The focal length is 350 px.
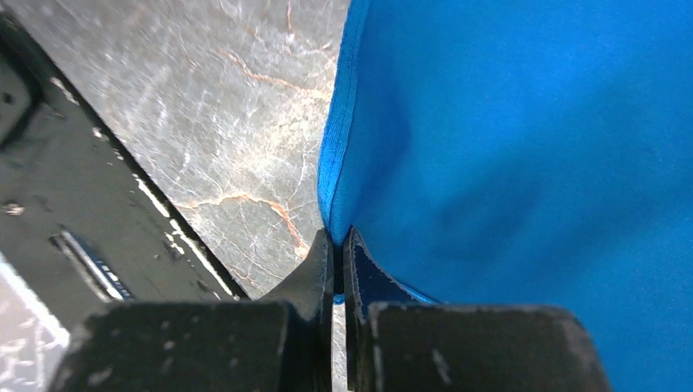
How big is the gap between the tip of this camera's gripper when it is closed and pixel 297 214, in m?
0.04

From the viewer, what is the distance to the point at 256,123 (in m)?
0.18

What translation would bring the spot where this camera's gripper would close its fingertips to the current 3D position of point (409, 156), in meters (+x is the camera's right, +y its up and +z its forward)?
(0.030, 0.035, 0.006)

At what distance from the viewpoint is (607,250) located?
0.15 m

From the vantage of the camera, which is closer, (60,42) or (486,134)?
(486,134)

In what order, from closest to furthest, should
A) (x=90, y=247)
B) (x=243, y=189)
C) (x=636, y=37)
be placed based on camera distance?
(x=636, y=37) < (x=243, y=189) < (x=90, y=247)

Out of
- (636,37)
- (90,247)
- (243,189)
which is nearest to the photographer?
(636,37)

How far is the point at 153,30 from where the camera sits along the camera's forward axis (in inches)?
7.06

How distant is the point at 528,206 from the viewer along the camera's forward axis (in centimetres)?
15.1

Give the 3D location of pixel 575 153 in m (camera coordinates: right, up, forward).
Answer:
(0.095, 0.018, 0.144)

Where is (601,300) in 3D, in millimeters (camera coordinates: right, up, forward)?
(111, -45, 152)

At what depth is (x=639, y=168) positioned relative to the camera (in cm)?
13.9

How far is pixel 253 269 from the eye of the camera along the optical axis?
0.19 meters

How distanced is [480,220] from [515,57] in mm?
69

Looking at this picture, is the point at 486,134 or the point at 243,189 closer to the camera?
the point at 486,134

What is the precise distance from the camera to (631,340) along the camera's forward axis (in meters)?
0.15

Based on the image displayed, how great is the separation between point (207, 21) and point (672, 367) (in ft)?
0.86

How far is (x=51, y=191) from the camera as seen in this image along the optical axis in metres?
0.21

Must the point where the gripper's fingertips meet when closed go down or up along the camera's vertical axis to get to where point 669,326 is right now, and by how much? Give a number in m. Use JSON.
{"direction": "down", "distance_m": 0.037}

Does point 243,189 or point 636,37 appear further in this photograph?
point 243,189

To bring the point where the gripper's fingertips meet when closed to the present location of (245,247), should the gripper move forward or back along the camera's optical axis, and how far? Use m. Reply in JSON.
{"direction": "forward", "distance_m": 0.042}

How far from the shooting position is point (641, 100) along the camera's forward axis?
0.14 meters

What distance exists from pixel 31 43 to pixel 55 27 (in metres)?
0.02

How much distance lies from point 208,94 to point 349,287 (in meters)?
0.14

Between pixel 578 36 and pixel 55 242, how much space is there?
292 millimetres

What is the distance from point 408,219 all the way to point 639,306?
0.10 metres

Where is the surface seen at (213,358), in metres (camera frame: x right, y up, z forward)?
(-0.012, -0.014, 0.031)
